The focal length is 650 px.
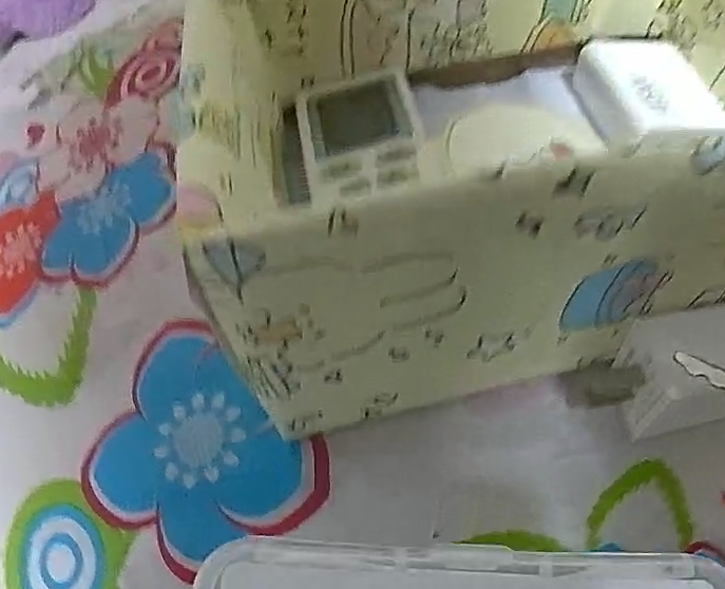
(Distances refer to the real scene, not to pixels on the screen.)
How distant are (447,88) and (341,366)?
15.7cm

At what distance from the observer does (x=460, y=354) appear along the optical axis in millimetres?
166

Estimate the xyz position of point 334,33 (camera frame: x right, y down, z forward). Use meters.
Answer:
(-0.013, -0.101, 0.235)

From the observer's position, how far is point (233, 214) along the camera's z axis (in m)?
0.138

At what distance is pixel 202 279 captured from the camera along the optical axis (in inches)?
4.94

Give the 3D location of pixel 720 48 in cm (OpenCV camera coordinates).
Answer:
(13.1, -10.4, 21.3)

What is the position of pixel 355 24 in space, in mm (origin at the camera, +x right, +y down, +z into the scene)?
(-6, -104, 233)

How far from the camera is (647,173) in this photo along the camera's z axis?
0.118 meters

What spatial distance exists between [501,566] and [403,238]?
0.064 meters

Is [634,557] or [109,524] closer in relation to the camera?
[634,557]

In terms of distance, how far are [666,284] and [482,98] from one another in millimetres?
138

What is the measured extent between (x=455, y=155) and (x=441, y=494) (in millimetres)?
105

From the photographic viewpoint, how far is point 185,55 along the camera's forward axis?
16.2cm

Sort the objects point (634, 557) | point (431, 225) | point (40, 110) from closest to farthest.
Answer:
point (634, 557)
point (431, 225)
point (40, 110)

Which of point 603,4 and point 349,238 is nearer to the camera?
point 349,238

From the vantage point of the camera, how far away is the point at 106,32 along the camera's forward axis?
36.7 centimetres

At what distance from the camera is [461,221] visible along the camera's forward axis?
123 millimetres

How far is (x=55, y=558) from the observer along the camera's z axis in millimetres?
189

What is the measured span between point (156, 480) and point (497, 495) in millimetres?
109

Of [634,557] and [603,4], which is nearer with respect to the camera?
[634,557]

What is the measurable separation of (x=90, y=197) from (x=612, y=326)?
9.00 inches

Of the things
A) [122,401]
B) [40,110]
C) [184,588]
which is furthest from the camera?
[40,110]

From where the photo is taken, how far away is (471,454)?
188 mm
